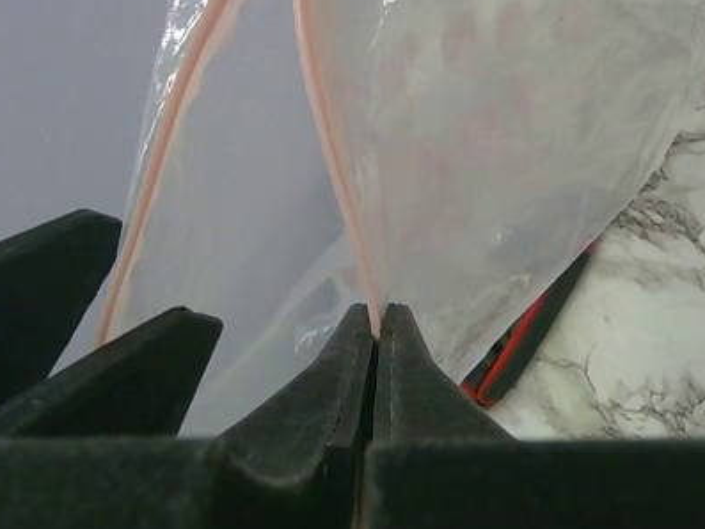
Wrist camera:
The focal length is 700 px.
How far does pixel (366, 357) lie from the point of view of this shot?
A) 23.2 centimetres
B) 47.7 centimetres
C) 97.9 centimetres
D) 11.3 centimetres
D) 11.3 centimetres
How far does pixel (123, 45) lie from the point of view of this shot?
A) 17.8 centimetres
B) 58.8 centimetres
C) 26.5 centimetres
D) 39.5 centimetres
B) 58.8 centimetres
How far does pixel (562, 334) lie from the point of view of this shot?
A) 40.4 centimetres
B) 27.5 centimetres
A) 40.4 centimetres
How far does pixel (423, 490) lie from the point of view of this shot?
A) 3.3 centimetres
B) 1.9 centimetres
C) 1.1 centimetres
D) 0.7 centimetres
A) 3.3 centimetres
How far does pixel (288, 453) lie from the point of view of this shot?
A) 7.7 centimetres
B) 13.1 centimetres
A) 7.7 centimetres
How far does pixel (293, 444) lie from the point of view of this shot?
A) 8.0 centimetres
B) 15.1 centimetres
A) 8.0 centimetres
